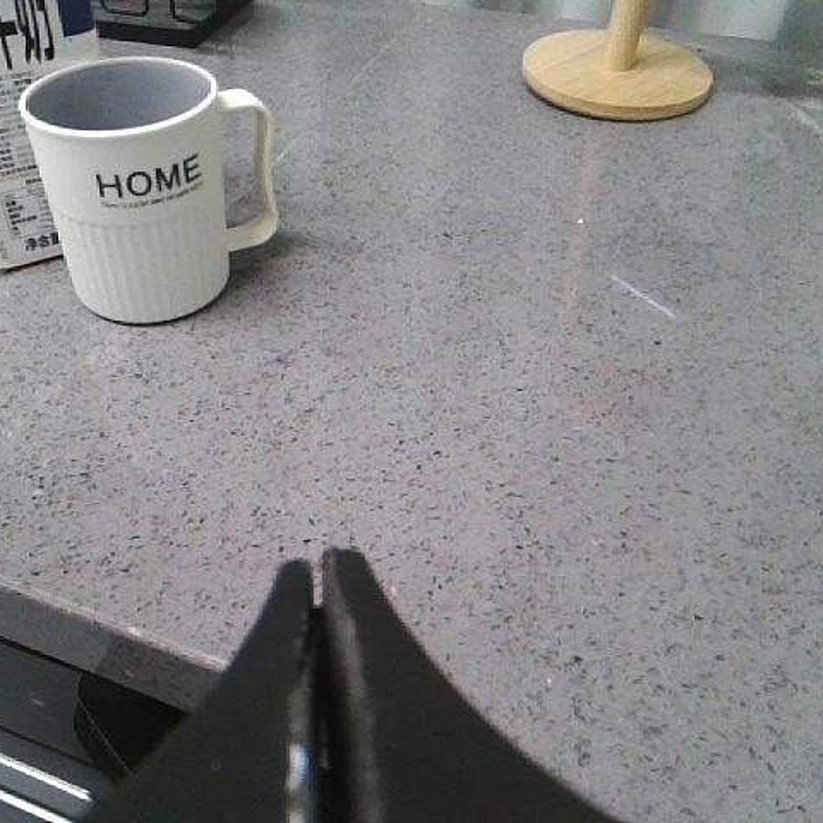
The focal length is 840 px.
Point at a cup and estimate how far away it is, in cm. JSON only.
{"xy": [126, 136], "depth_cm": 33.0}
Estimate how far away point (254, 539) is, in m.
0.302
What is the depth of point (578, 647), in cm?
26.8
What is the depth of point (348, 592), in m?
0.100
